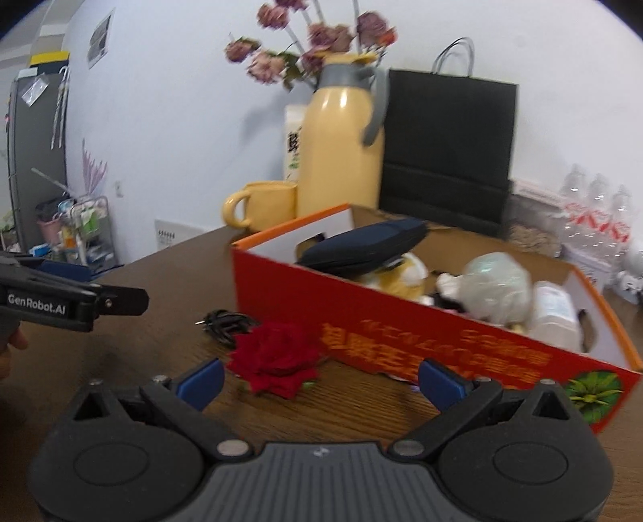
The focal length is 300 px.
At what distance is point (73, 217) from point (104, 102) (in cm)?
66.6

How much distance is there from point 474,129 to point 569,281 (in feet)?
1.016

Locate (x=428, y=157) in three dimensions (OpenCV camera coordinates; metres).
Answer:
(0.194, -0.244, 0.487)

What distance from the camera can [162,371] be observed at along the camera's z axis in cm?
19.8

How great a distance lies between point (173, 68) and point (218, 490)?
126.9cm

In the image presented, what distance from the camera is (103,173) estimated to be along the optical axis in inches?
50.48

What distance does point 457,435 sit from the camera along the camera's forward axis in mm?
61

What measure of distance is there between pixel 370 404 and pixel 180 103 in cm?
113.6

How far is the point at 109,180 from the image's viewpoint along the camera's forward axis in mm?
1263

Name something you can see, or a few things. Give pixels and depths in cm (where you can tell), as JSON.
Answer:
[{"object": "navy case", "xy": [361, 245], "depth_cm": 21.3}, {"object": "black cable", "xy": [224, 323]}, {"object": "red rose", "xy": [277, 359], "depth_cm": 18.4}]

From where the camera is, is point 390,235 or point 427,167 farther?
point 427,167

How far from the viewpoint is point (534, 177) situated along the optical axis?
0.479 m

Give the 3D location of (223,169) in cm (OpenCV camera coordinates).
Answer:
(-31.5, -38.4, 86.2)

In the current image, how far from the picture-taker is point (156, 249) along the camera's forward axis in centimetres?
122.6

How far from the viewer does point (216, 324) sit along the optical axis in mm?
225

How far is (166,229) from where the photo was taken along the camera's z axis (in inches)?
43.94

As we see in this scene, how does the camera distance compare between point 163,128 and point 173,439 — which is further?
point 163,128

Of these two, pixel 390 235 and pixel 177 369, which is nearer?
pixel 177 369
